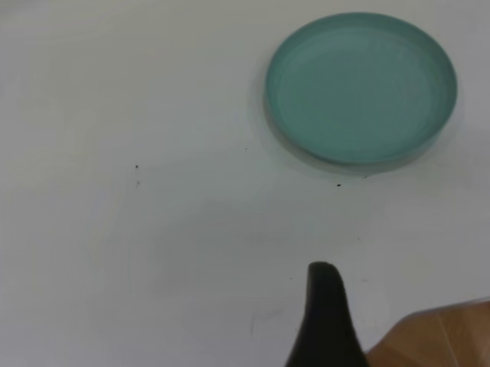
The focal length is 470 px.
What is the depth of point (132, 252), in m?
0.458
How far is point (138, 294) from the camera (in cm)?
43.9
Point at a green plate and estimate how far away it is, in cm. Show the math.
Location: (361, 88)
Edges: (266, 88), (456, 88)
Apparent size = 456 - 266 = 190 px
True size: about 20.3 cm
Depth = focal length * true size / apparent size = 470 * 20.3 / 190 = 50.2 cm
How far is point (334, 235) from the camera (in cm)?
44.9
